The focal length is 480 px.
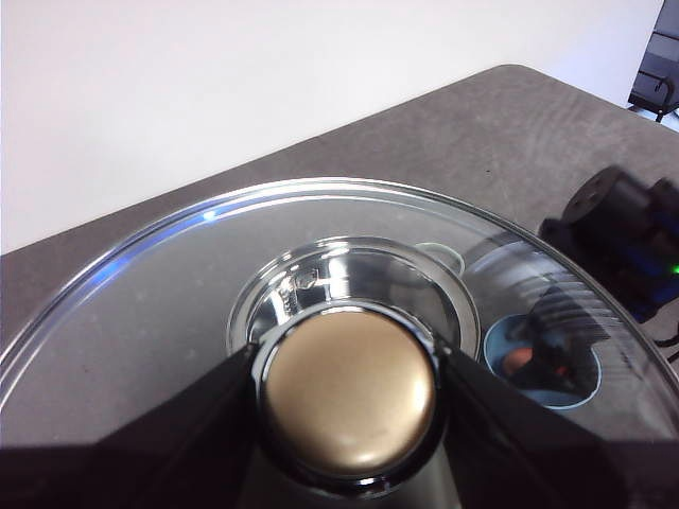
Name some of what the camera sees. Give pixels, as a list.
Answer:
- glass lid (159, 308)

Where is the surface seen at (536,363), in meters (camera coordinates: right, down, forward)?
(0.076, 0.043, 0.194)

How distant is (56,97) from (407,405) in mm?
743

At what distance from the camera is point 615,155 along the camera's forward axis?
2.804 ft

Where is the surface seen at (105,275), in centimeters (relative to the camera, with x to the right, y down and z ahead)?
(-8.7, 0.7, 17.3)

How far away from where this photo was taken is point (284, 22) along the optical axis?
785mm

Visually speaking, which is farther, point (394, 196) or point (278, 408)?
point (394, 196)

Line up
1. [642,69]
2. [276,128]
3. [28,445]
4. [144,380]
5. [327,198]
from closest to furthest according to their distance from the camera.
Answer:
[28,445], [144,380], [327,198], [276,128], [642,69]

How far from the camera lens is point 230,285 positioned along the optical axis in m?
0.184

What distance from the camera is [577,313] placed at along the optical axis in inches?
7.14

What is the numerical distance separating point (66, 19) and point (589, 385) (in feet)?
2.362

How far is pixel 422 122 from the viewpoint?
969mm

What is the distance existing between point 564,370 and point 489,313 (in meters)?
0.035

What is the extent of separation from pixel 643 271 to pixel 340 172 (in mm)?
572

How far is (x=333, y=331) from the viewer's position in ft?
0.347

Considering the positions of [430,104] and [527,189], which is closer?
[527,189]

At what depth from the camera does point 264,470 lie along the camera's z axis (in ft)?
0.357

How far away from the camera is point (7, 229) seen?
72.8 centimetres
